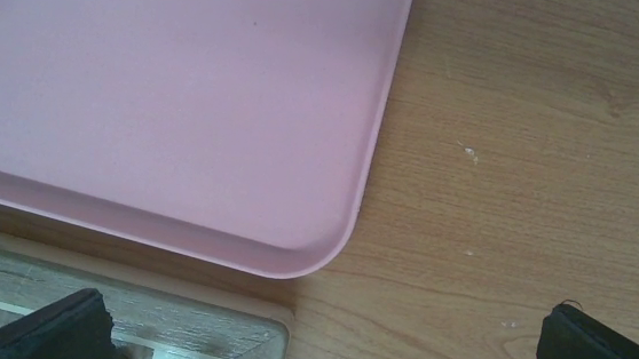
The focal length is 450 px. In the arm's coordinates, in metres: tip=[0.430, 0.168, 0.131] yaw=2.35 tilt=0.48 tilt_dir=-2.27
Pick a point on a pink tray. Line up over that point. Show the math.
Pink tray: at (176, 56)
Where the gripper would land: (341, 248)
Error right in the picture ≈ -0.080 m
Error up in the picture ≈ 0.089 m
Picture right, in the arm's axes = (cos(yaw), sin(yaw)) = (cos(2.35), sin(2.35)) = (-0.703, 0.711)
Picture up, in the arm's axes = (-sin(yaw), cos(yaw)) = (-0.711, -0.703)
Move = error right × picture right + error up × picture up = -0.080 × (-0.703, 0.711) + 0.089 × (-0.711, -0.703) = (-0.007, -0.119) m
Goal = tip + move = (0.430, 0.168) + (-0.007, -0.119) = (0.423, 0.049) m
Length of the move = √((-0.007)² + (-0.119)²) = 0.119 m
Already lined up (within 0.02 m)? 0.119 ≥ 0.02, so no
